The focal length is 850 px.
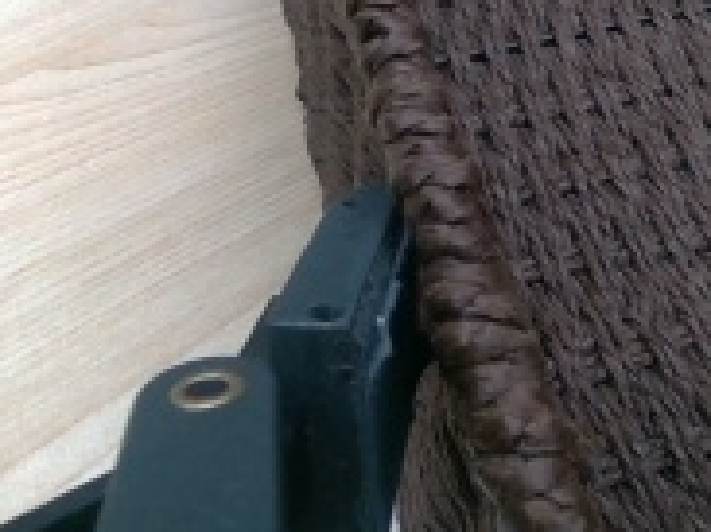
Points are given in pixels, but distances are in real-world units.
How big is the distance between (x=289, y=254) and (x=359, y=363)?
15.0 centimetres

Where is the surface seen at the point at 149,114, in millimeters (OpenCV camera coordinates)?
(-57, -43, 249)

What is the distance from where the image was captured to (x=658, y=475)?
177mm

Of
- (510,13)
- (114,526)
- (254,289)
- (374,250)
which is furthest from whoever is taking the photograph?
(510,13)

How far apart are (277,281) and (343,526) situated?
0.143 m

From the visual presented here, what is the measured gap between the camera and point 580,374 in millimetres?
189

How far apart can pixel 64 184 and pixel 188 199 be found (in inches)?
1.32

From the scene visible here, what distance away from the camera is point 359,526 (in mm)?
78

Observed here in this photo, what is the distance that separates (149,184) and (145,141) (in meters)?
0.015

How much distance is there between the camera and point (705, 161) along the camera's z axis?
21.7cm

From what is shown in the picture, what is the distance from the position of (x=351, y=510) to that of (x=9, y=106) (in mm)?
211

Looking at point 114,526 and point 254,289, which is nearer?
point 114,526

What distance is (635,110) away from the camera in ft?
0.745

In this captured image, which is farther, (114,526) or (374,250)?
(374,250)

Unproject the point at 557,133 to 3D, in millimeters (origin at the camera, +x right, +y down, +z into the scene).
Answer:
(55, -36, 223)

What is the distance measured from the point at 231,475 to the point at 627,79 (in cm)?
20.2

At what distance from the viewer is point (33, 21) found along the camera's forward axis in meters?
0.270

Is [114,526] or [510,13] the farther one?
[510,13]

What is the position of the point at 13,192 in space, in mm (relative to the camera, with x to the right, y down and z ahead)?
(-89, -20, 239)

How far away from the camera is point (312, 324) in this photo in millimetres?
75

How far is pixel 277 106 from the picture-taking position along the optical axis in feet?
0.813

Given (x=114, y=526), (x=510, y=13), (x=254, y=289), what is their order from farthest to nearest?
(x=510, y=13) > (x=254, y=289) > (x=114, y=526)

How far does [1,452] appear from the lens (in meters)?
0.204
